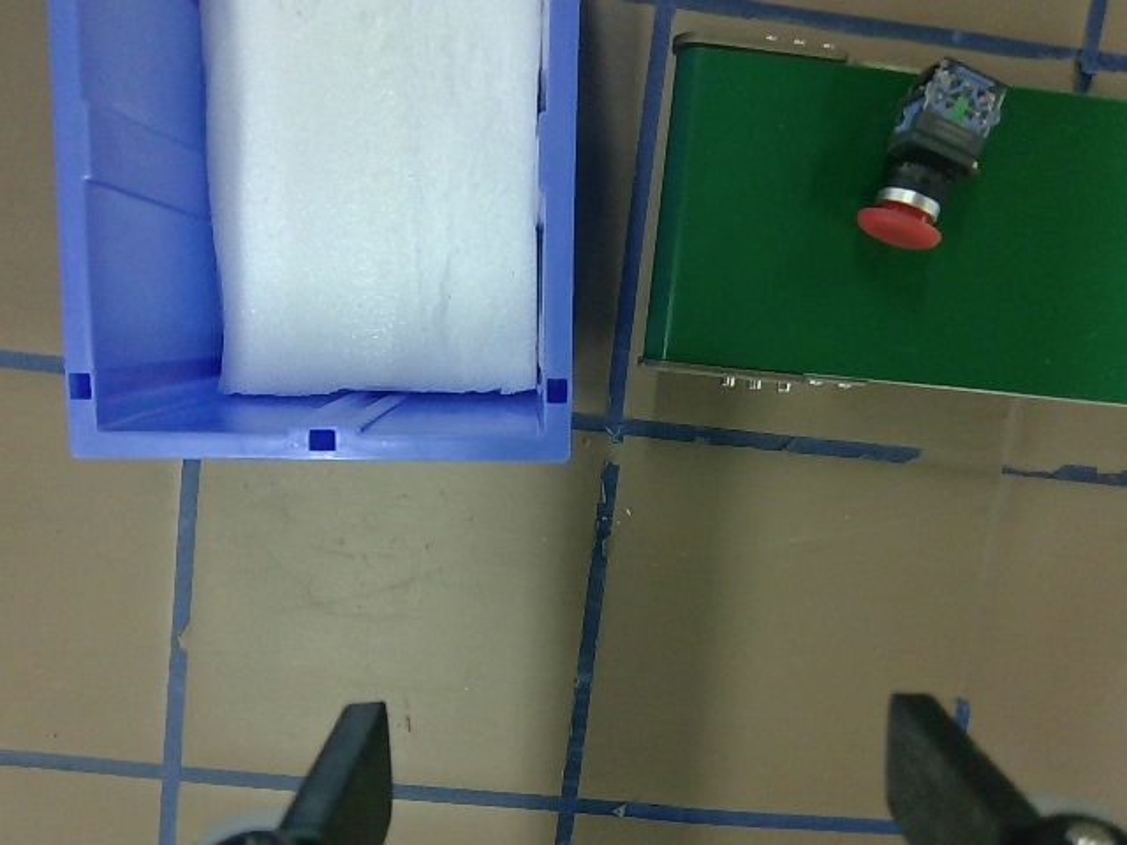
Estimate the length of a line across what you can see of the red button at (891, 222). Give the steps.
Actual size ~ 4.0 cm
Edge pixels: (858, 214), (941, 235)
Size in pixels = sqrt((941 - 858)**2 + (235 - 214)**2) = 86 px
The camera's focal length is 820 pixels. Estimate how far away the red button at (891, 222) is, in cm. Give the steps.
Distance from the camera = focal length * actual size / size in pixels = 820 * 4.0 / 86 = 38.1 cm
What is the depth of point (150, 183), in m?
0.362
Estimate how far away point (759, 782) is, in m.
0.505
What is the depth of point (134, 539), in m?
0.465
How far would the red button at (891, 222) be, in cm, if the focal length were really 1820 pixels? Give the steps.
Distance from the camera = focal length * actual size / size in pixels = 1820 * 4.0 / 86 = 84.7 cm
